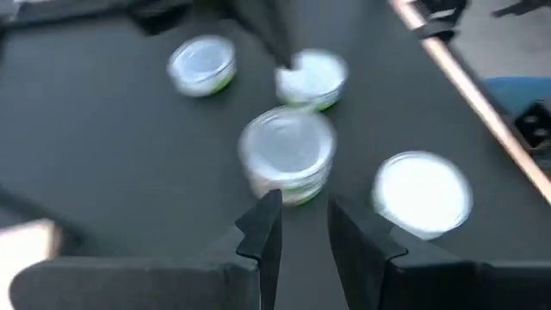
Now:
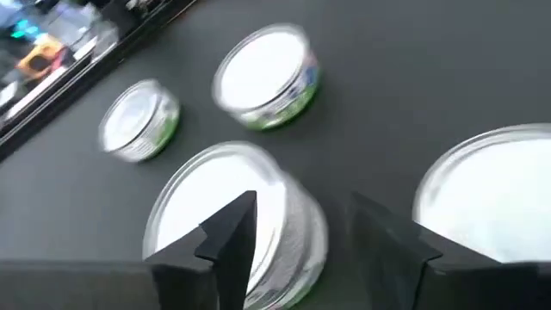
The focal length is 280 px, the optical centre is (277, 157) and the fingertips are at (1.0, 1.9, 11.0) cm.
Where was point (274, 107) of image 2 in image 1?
[314, 101]
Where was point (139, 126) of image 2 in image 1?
[210, 70]
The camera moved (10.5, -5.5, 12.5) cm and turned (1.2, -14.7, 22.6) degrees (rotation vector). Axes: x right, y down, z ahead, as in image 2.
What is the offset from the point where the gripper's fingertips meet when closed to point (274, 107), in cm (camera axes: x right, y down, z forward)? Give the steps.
In image 1: (314, 101)
Lens distortion: small
Corrected for the turn = (314, 101) rotated by (-1.2, 14.7, -22.6) degrees = (364, 79)
Disparity in x = 364 - 274 = 90 px
Pixels from centre = 364 - 277 = 87 px
Depth = (focal length * move right - pixels from centre * move ahead) / disparity = (280 * 10.5 - 87 * 12.5) / 90 = (2940 - 1087.5) / 90 = 1852.5 / 90 = 20.6 cm
Right of the camera = (x - centre x) * depth / focal length = (274 - 277) * 20.6 / 280 = -0.2 cm
Down from the camera = (y - centre y) * depth / focal length = (107 - 157) * 20.6 / 280 = -3.7 cm
From the fingertips = (right, down, depth) - fingertips = (-0.2, -3.7, 20.6) - (1.0, 1.9, 11.0) = (-1.2, -5.6, 9.6) cm
Between the fingers? no
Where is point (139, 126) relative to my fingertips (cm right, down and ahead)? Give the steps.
In image 1: (210, 70)
Lens distortion: small
Corrected for the turn = (210, 70) rotated by (-1.2, 14.7, -22.6) degrees = (256, 97)
Disparity in x = 256 - 139 = 117 px
Pixels from centre = 256 - 277 = -21 px
Depth = (focal length * move right - pixels from centre * move ahead) / disparity = (280 * 10.5 - (-21) * 12.5) / 117 = (2940 - (-262.5)) / 117 = 3202.5 / 117 = 27.4 cm
Right of the camera = (x - centre x) * depth / focal length = (139 - 277) * 27.4 / 280 = -13.5 cm
Down from the camera = (y - centre y) * depth / focal length = (126 - 157) * 27.4 / 280 = -3.0 cm
From the fingertips = (right, down, depth) - fingertips = (-13.5, -3.0, 27.4) - (1.0, 1.9, 11.0) = (-14.5, -4.9, 16.4) cm
Between the fingers? no
